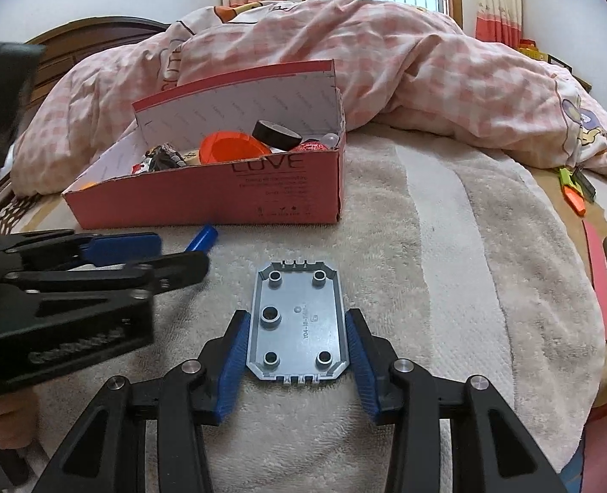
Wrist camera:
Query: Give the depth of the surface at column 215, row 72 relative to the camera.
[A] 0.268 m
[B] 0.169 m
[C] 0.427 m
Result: A
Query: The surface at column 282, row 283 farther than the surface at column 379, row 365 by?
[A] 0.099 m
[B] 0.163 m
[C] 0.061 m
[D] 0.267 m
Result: C
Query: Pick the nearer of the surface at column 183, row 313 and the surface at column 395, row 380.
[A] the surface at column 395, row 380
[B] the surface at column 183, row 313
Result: A
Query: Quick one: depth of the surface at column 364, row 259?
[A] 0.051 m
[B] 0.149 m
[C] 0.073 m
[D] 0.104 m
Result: B
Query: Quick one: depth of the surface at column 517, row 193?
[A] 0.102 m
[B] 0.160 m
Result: B
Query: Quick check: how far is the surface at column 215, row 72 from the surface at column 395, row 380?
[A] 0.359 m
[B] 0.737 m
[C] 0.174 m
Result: A
